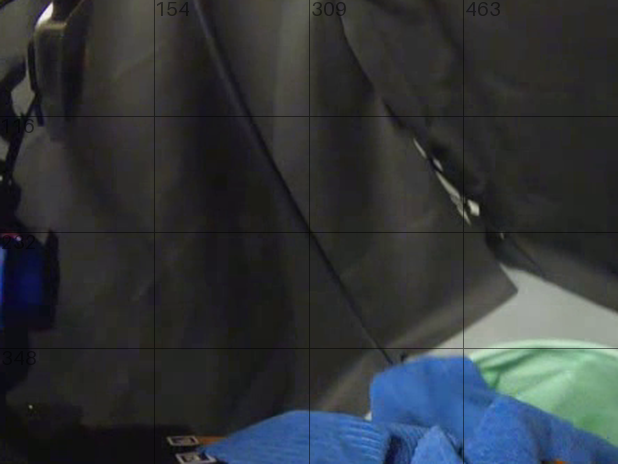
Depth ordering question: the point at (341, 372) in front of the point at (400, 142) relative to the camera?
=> no
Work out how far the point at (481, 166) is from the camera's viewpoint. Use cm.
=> 86.5 cm
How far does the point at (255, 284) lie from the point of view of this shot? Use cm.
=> 98.2 cm
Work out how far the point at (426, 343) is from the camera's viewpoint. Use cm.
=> 92.4 cm
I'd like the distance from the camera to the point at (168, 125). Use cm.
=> 85.0 cm
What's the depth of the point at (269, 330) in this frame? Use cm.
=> 102.3 cm
